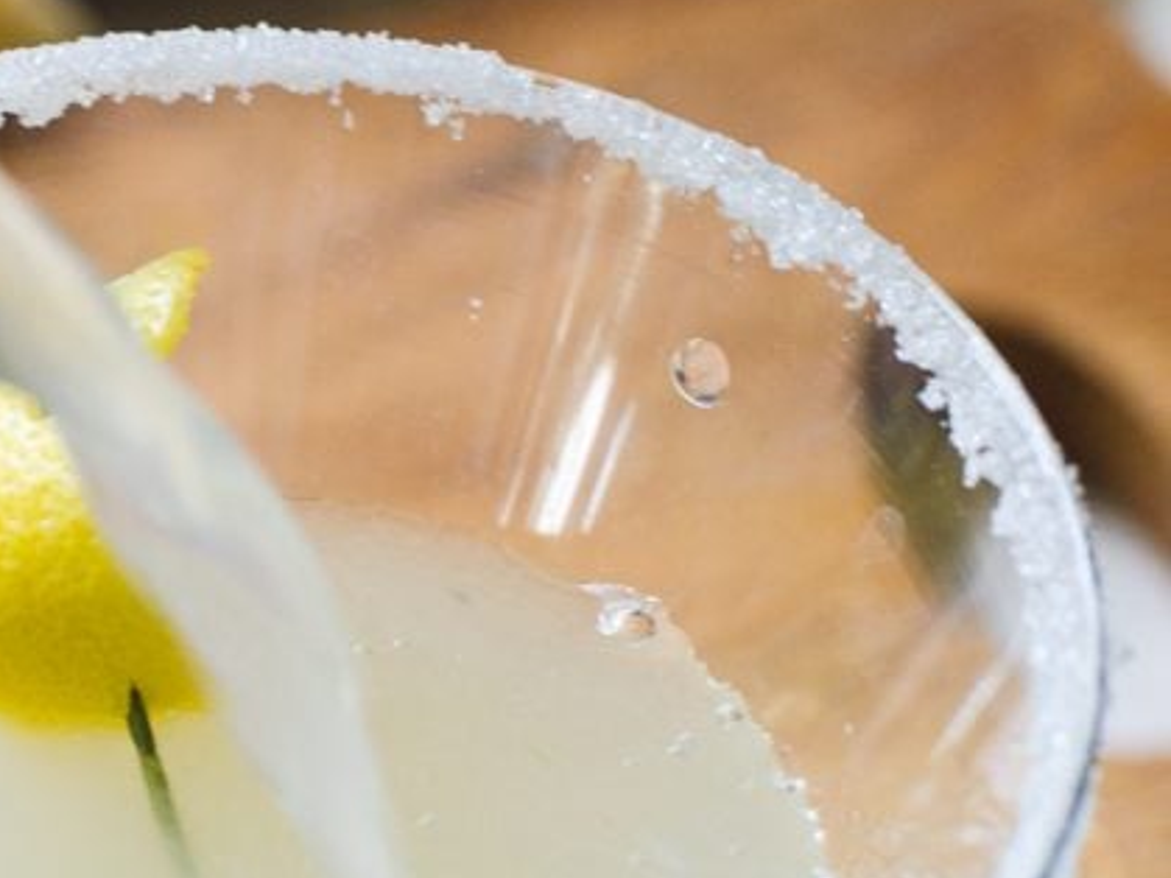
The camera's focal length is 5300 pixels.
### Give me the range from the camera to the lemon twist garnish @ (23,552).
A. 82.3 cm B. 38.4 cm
B

